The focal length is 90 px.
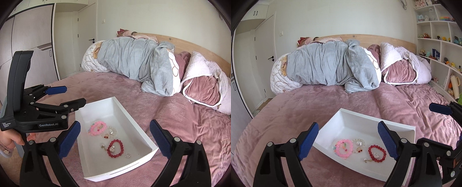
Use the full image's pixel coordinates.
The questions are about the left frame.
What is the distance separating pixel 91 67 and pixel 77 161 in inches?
36.79

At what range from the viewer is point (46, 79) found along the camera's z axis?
4.637 feet

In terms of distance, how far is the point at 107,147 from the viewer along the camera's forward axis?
0.930 feet

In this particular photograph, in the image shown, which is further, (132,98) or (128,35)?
(128,35)

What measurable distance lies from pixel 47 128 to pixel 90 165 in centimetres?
18.7

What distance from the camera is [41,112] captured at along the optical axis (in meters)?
0.087

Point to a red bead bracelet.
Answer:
(114, 148)

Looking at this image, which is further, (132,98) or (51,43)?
(51,43)

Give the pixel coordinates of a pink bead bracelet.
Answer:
(97, 127)

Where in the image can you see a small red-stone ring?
[106,135]

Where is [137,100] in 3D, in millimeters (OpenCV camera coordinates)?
(139, 26, 541)

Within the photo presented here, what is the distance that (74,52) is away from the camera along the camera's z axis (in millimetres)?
2216

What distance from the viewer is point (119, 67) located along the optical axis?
0.836 meters

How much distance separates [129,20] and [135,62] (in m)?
0.991

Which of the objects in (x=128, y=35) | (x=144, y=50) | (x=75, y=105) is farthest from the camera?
(x=128, y=35)

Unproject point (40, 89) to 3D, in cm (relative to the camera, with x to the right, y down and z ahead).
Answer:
(-15.7, -1.3, 13.6)

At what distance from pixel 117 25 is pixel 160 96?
1465mm

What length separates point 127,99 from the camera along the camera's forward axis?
1.819ft

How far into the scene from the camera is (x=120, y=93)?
2.071 feet

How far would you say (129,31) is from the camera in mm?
1099
